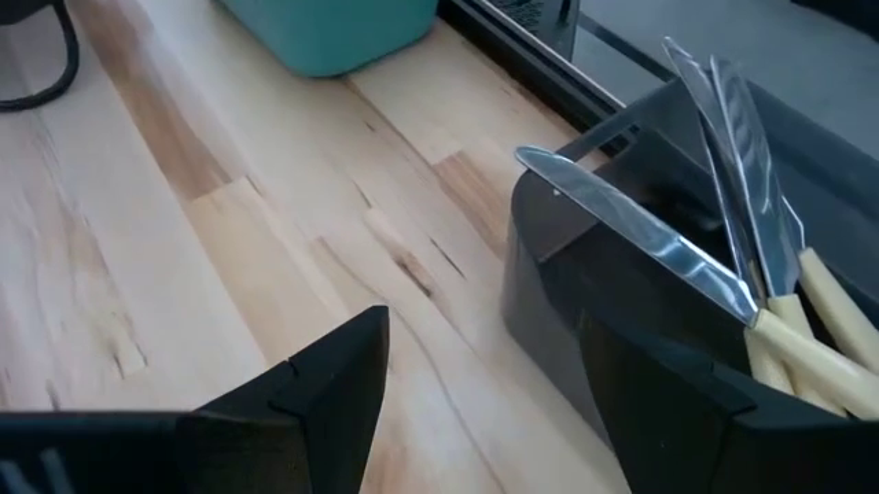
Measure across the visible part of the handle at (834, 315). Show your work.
Actual size ≈ 1.5 cm
Opposite edges: (825, 323), (853, 301)
Size in pixels = √((853 - 825)² + (323 - 301)²) = 36 px
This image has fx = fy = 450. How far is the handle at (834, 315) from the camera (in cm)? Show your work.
Depth = focal length × actual size / size in pixels = 450 × 1.5 / 36 = 18.8 cm
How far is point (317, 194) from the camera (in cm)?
25.6
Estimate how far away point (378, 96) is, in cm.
30.0
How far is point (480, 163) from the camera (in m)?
0.273
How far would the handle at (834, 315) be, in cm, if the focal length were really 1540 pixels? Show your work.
Depth = focal length × actual size / size in pixels = 1540 × 1.5 / 36 = 64.2 cm
